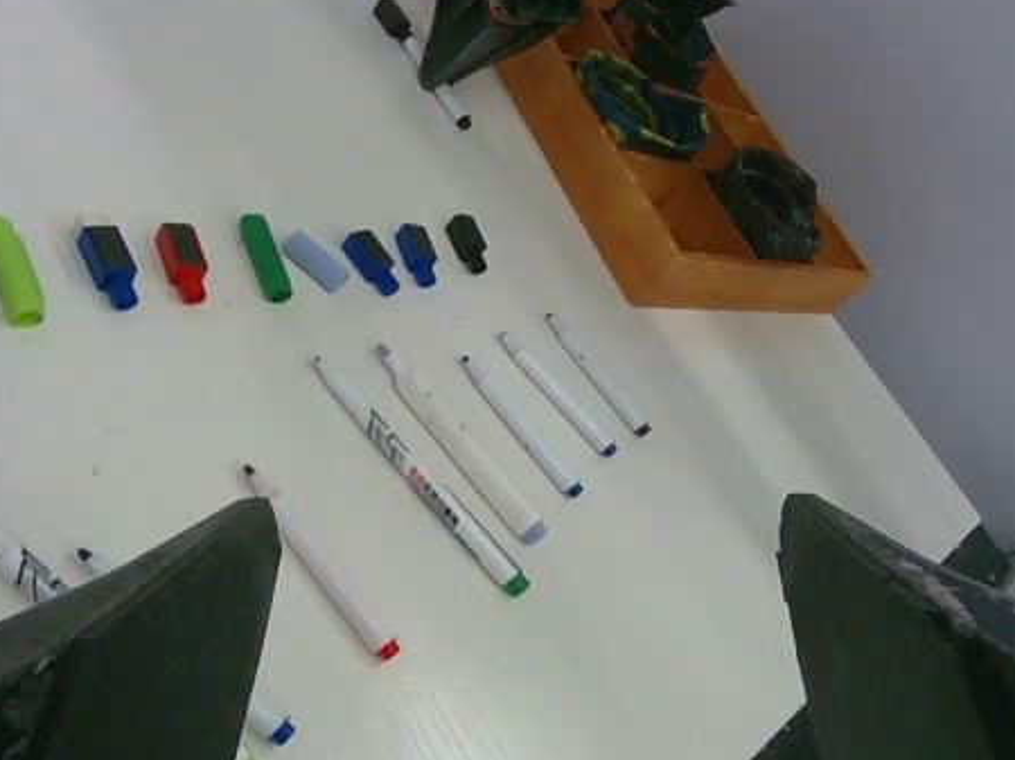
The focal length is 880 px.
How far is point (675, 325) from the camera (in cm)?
57.3
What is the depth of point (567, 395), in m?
0.454
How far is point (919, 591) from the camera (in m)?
0.099
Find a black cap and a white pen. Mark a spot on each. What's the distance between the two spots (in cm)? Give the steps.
Black cap: at (468, 244), depth ≈ 47.1 cm
White pen: at (447, 510), depth ≈ 36.3 cm
Offset in the image plane ≈ 12.9 cm
Depth offset = 47.1 - 36.3 = 10.8 cm
Distance = √(offset in the image plane² + depth offset²) = √(12.9² + 10.8²) = 16.8 cm
